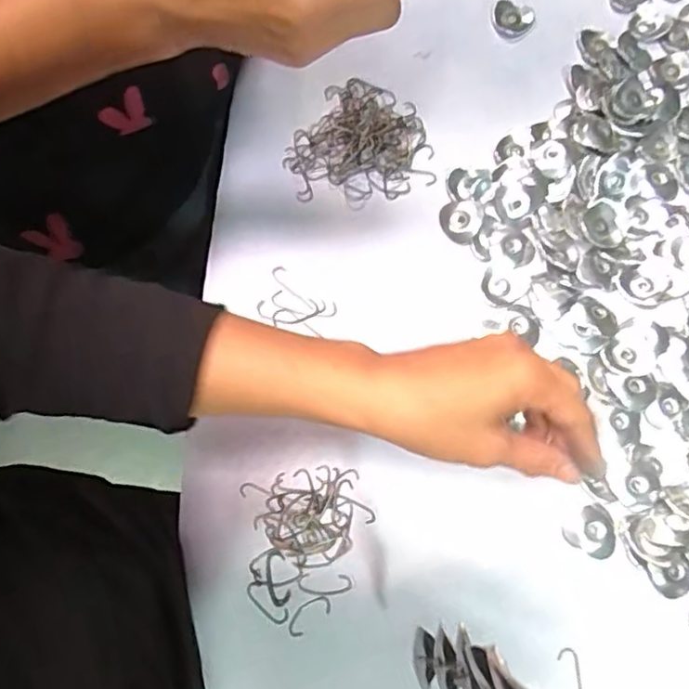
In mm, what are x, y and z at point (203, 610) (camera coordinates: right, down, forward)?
(-94, 177, 419)

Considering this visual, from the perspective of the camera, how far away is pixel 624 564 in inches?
17.30

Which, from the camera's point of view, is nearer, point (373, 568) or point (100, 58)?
point (100, 58)

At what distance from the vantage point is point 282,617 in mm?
424

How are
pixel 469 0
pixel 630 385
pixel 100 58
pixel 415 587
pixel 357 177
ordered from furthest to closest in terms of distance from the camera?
pixel 469 0, pixel 357 177, pixel 630 385, pixel 415 587, pixel 100 58

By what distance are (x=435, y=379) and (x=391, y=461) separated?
0.172 meters

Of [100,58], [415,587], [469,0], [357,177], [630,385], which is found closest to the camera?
[100,58]

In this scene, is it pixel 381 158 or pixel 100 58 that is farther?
pixel 381 158

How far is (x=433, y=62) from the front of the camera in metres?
0.576

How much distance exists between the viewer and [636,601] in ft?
1.425

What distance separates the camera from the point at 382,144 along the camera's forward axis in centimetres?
53.5

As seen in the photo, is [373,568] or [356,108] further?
[356,108]

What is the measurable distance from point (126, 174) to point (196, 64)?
0.104 metres

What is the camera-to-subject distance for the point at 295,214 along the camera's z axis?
521 mm

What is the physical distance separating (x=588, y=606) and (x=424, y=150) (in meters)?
0.371

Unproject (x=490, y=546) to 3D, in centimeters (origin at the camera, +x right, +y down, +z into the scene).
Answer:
(10.1, 13.9, 43.7)

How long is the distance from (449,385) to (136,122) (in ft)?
1.108

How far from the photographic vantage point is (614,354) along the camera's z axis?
0.478 m

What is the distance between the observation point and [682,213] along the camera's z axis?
1.737ft

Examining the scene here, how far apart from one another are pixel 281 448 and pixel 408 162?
26.0 cm

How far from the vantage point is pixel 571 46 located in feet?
1.892

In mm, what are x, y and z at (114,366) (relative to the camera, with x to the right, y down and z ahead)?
(-111, 11, 305)

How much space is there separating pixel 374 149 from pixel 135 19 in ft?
0.899
